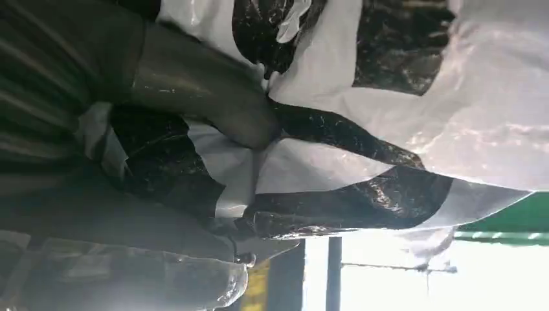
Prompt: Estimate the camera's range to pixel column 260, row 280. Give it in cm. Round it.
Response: 33 cm

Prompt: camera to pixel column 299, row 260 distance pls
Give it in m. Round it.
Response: 0.35 m

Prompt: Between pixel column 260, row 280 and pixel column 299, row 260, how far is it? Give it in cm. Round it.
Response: 5 cm

